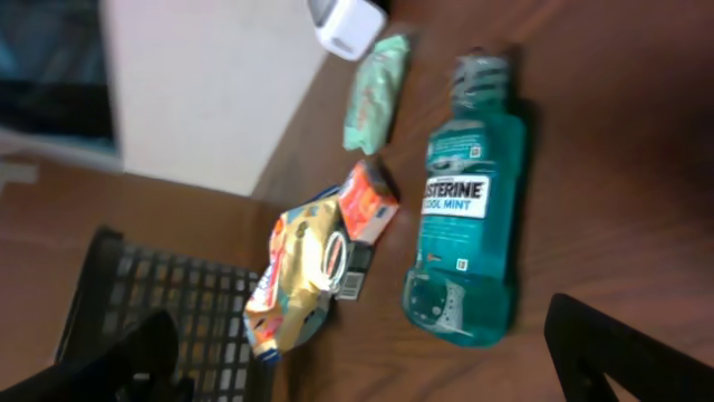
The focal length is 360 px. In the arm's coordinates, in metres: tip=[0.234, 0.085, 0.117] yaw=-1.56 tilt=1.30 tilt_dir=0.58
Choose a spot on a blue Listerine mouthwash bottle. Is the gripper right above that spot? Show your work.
Blue Listerine mouthwash bottle: at (457, 297)
Spot straight below the gripper: (633, 357)
Offset right in the image ≈ -0.064 m
Offset up in the image ≈ 0.036 m
Image right, in the arm's axes = (cos(yaw), sin(yaw)) = (cos(-1.56), sin(-1.56)) = (0.011, -1.000)
Image up, in the arm's axes = (-sin(yaw), cos(yaw)) = (1.000, 0.011)
Move = offset right * image right + offset up * image up = -0.064 * (0.011, -1.000) + 0.036 * (1.000, 0.011) = (0.035, 0.064) m
Goal = tip + move = (0.234, 0.085) + (0.035, 0.064) = (0.269, 0.149) m
Distance to move = sqrt(0.035^2 + 0.064^2) = 0.073 m
Lined up (within 0.02 m)? 0.073 >= 0.02, so no
